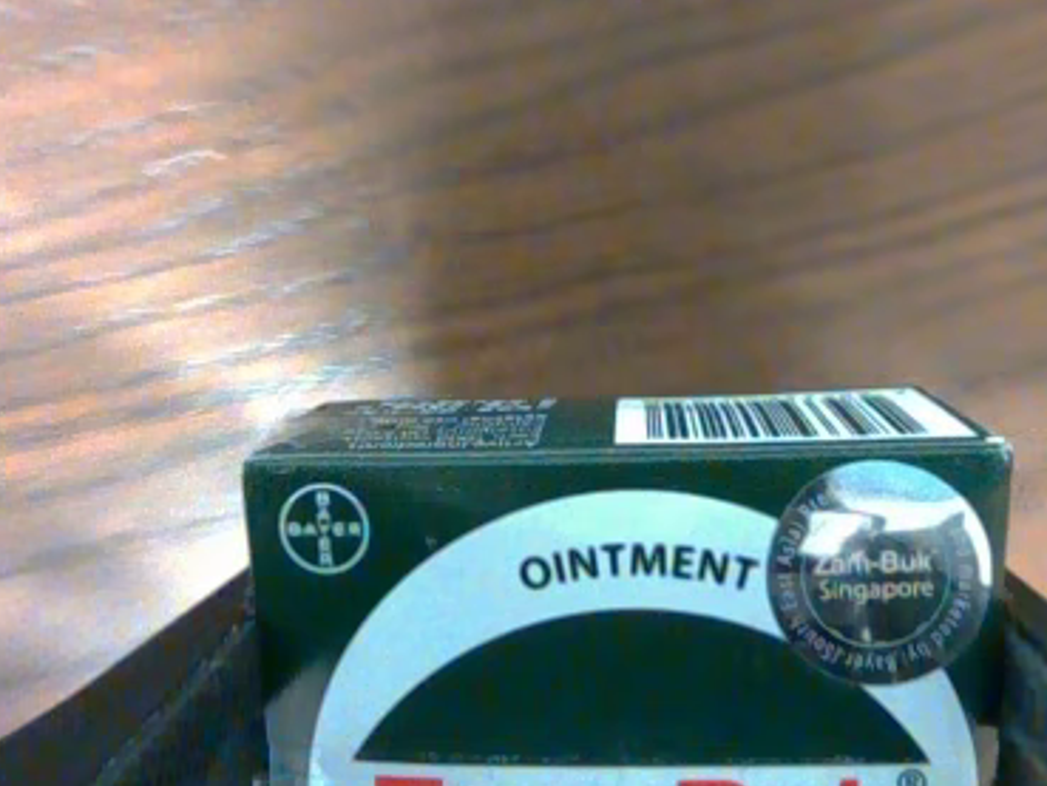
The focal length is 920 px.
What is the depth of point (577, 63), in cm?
13.2
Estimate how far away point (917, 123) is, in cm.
13.6
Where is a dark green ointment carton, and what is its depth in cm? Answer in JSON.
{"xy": [619, 600], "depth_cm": 7.3}
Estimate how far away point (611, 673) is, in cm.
7.4
